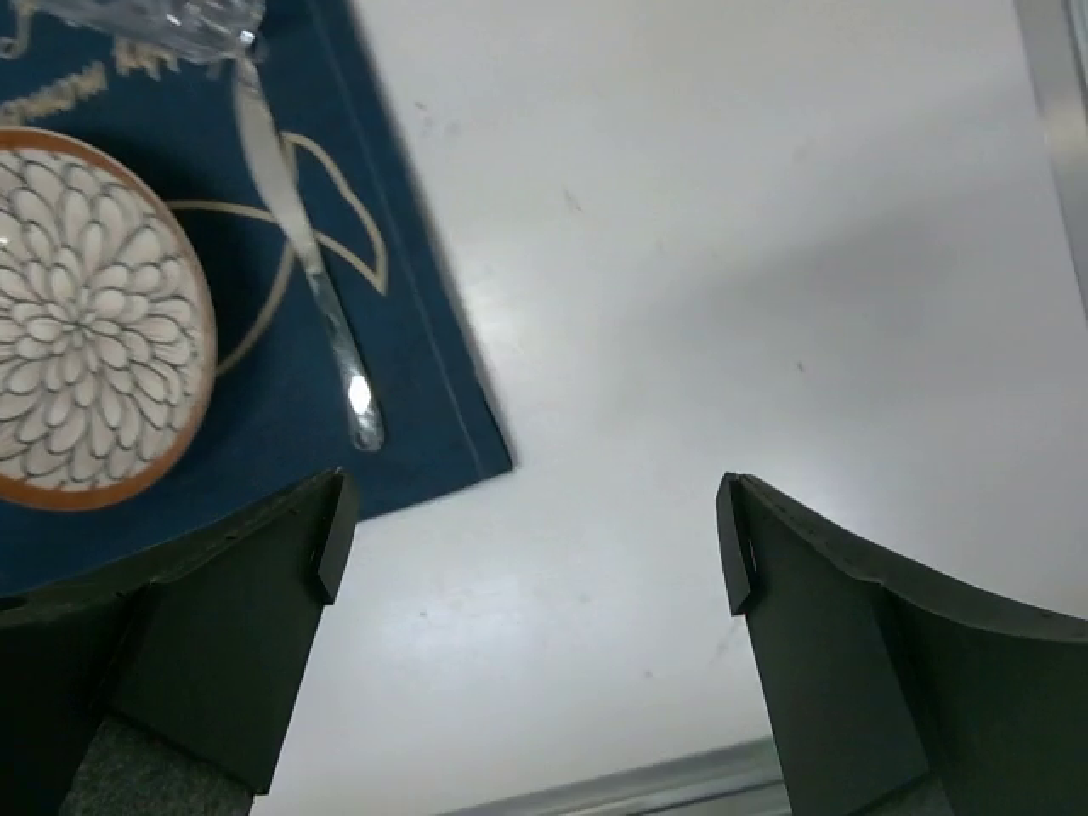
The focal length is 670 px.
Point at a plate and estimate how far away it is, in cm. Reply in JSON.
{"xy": [107, 322], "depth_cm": 38.2}
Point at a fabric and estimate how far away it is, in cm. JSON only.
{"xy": [157, 111], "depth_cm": 36.5}
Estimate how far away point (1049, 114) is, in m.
0.33
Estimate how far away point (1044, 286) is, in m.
0.34
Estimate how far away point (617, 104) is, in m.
0.34
